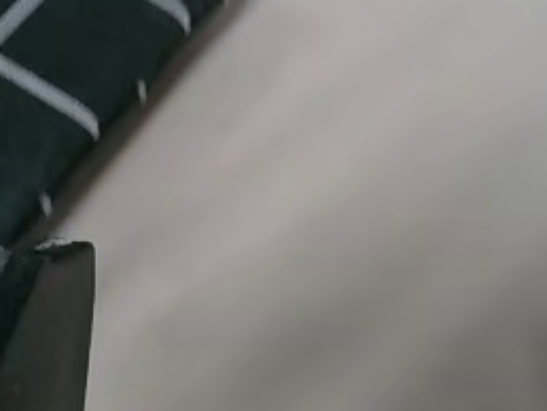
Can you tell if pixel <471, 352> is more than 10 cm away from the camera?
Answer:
yes
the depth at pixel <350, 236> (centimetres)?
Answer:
16.7 cm
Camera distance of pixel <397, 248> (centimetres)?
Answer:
16.5 cm
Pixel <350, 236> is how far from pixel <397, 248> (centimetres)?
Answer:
1.0 cm
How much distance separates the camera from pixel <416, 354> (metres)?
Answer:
0.152 m
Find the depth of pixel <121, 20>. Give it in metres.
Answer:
0.178 m
